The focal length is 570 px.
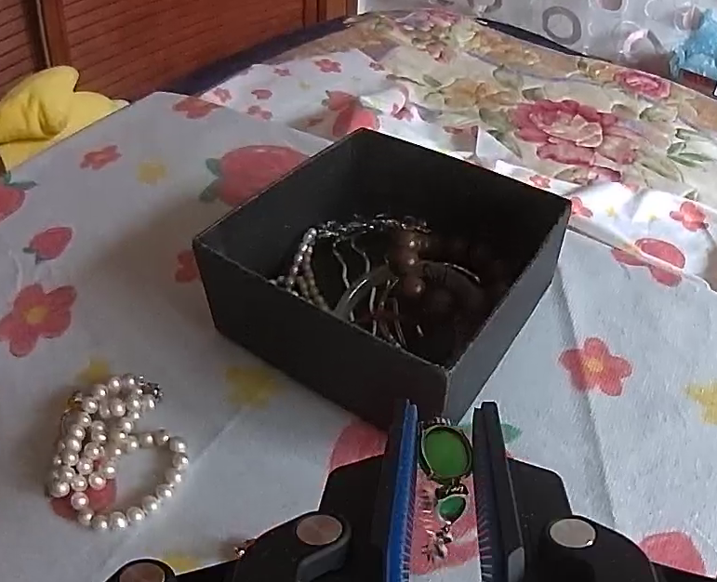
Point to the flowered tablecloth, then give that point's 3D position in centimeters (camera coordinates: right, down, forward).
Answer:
(681, 471), at (13.7, 8.1, 21.2)

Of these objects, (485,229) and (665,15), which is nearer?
(485,229)

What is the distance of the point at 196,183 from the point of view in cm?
38.2

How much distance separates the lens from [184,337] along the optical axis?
10.96 inches

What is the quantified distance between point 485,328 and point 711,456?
12.7 cm

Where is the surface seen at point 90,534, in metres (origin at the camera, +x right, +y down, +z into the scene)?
(-0.112, 0.098, 0.201)

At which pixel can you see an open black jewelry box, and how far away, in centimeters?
[388,270], 26.7 centimeters

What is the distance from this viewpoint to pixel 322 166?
0.983 feet

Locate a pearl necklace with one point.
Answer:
(113, 453)

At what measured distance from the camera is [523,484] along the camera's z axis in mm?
92

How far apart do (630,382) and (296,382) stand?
6.20 inches

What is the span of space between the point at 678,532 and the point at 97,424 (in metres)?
0.251

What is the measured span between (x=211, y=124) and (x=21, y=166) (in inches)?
6.72

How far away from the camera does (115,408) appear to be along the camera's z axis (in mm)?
244

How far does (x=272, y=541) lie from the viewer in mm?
78

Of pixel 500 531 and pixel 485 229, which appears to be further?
pixel 485 229

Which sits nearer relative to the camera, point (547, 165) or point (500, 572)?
point (500, 572)

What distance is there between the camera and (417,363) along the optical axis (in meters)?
0.193

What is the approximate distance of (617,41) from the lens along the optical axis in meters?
1.765

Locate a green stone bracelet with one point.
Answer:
[445,460]

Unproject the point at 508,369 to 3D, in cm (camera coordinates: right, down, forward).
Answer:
(6.9, 3.7, 26.0)
